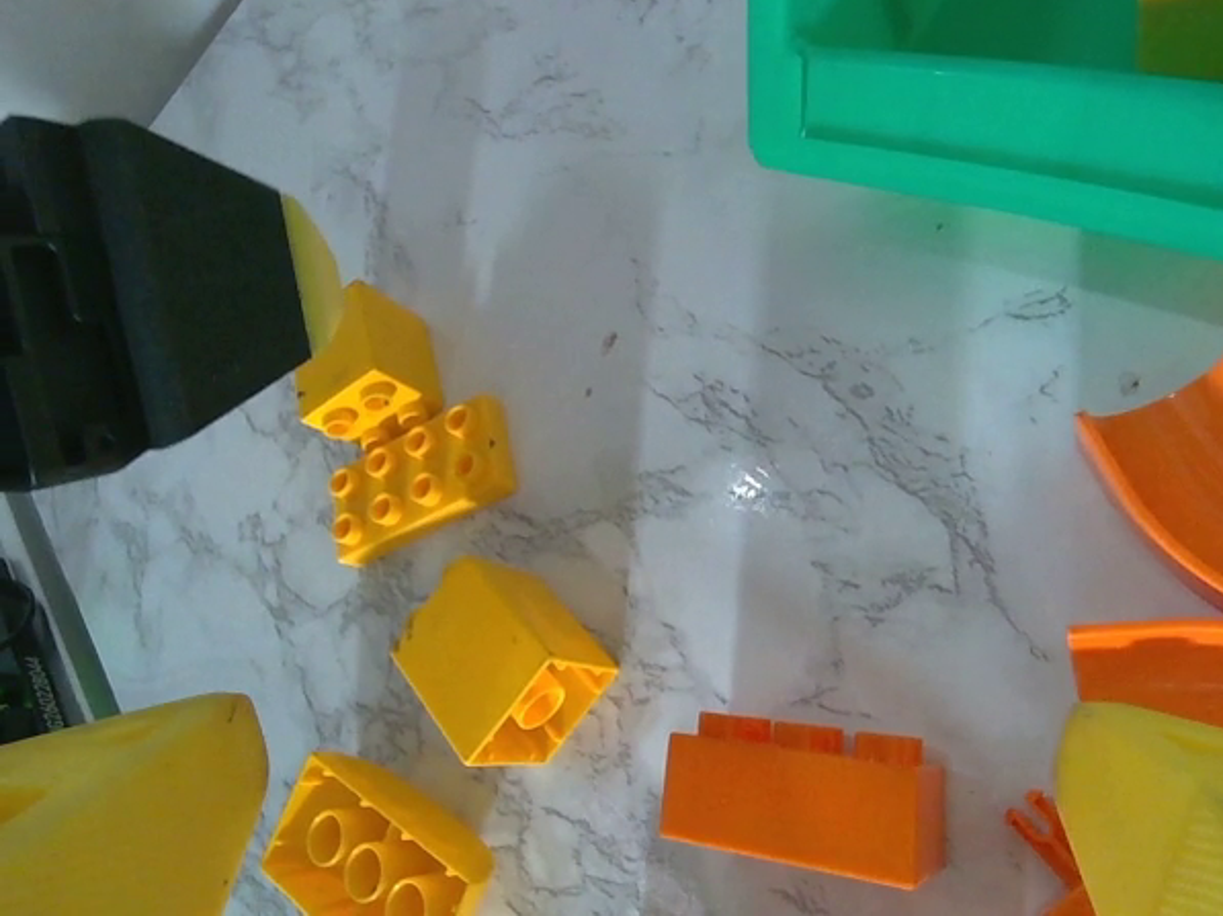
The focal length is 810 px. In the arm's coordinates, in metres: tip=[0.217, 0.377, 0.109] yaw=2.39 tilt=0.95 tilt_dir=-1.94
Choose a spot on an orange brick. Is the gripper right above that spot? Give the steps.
Orange brick: at (804, 804)
Where the gripper would land: (823, 760)
Error right in the image ≈ -0.004 m
Error up in the image ≈ -0.007 m
Image right, in the arm's axes = (cos(yaw), sin(yaw)) = (cos(2.39), sin(2.39)) = (-0.731, 0.683)
Image up, in the arm's axes = (-sin(yaw), cos(yaw)) = (-0.683, -0.731)
Move = error right * image right + error up * image up = -0.004 * (-0.731, 0.683) + (-0.007) * (-0.683, -0.731) = (0.008, 0.002) m
Goal = tip + move = (0.217, 0.377) + (0.008, 0.002) = (0.225, 0.379) m
Length of the move = sqrt(0.008^2 + 0.002^2) = 0.008 m
Lined up (within 0.02 m)? 0.008 < 0.02, so yes
